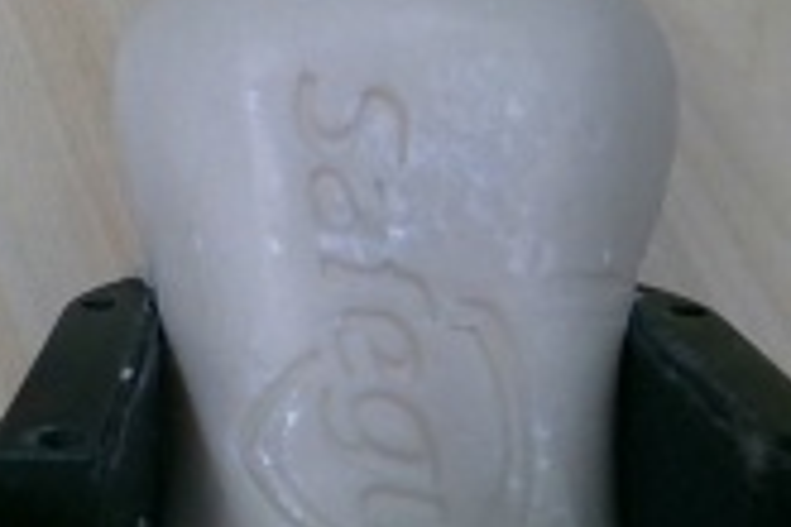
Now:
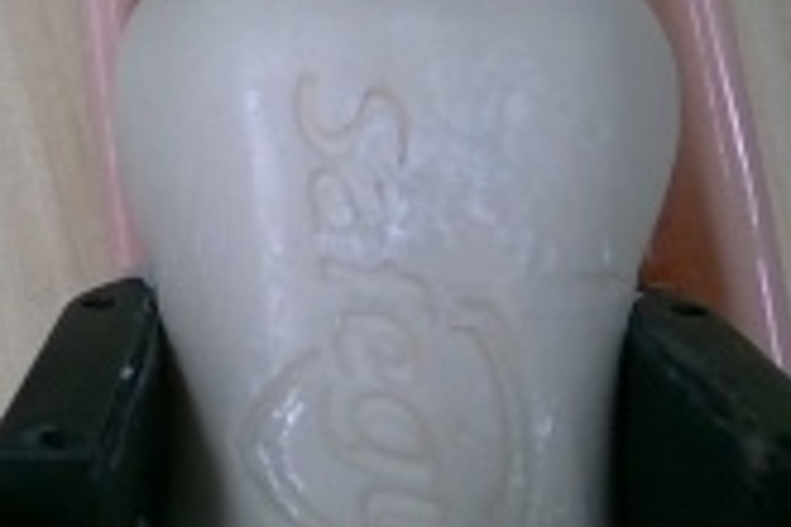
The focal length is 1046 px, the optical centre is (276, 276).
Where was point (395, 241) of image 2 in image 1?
moved
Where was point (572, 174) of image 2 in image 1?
moved
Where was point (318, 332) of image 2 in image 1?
moved
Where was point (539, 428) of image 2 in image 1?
moved
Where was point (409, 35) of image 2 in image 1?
moved
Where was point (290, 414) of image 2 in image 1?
moved
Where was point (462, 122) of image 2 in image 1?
moved
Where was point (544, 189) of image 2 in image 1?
moved
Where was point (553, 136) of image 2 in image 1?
moved
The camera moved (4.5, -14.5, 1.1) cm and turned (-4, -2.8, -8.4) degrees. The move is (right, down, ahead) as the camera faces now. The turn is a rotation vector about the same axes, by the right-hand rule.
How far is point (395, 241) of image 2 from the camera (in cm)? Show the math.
Same point in image 1: it moved, so can't triangulate
Depth ≈ 7.2 cm
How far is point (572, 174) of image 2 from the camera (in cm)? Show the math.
Same point in image 1: it moved, so can't triangulate
Depth ≈ 7.4 cm
